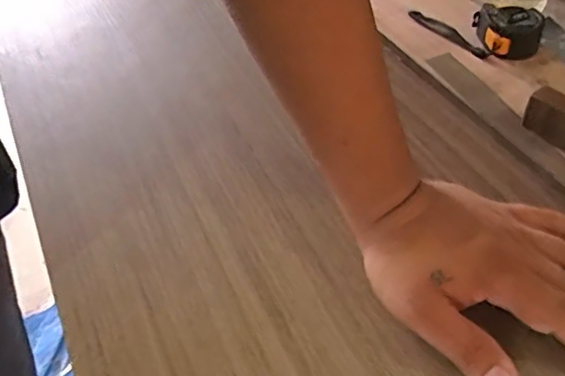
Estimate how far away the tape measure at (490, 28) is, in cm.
57.7
